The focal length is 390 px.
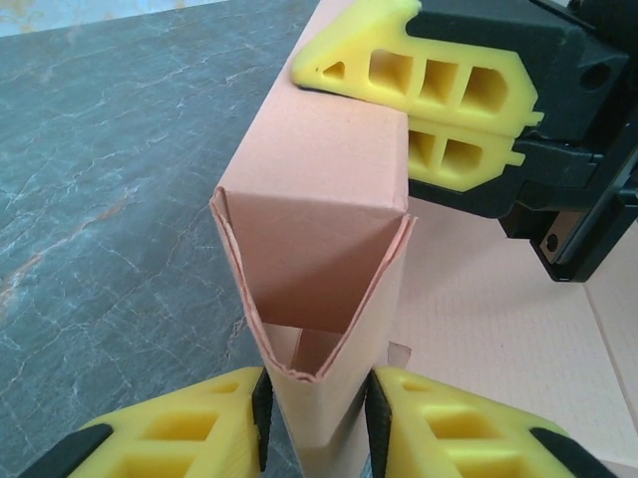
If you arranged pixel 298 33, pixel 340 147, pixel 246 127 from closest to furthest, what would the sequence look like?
pixel 340 147 < pixel 246 127 < pixel 298 33

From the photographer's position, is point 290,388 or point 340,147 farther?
point 340,147

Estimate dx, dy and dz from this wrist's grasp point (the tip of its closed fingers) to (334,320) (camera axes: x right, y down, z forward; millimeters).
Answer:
(4, -15, 2)

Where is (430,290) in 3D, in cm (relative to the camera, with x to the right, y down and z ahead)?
(5.9, 2.6, 19.9)

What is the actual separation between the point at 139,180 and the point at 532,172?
0.685 feet

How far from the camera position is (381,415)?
76 millimetres

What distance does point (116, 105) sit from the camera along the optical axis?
0.28m

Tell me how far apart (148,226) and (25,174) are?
0.290ft

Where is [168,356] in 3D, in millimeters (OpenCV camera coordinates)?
(-62, 49, 166)

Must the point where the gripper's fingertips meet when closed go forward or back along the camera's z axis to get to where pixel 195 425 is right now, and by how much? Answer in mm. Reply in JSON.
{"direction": "back", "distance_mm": 22}

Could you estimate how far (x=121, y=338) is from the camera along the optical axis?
17.0 cm

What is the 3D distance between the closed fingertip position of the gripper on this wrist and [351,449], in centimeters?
2.6

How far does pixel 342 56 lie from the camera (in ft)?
0.33

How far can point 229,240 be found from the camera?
77mm

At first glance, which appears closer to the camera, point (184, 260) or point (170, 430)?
point (170, 430)

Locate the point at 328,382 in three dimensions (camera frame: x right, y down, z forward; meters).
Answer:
(0.002, 0.024, 0.065)

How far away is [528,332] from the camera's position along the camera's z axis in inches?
7.39

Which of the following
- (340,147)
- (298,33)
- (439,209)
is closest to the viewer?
(340,147)

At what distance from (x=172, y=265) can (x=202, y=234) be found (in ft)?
0.08

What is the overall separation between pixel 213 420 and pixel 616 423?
0.18 m

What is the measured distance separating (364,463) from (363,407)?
56 mm

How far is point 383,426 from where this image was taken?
0.242ft

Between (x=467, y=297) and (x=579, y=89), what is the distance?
0.13 metres

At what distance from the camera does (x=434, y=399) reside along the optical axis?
73 millimetres

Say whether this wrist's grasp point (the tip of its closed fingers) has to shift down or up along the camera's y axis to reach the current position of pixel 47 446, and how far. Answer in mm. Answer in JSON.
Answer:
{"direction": "down", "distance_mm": 40}

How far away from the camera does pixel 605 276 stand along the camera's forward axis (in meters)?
0.21

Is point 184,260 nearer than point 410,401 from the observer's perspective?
No
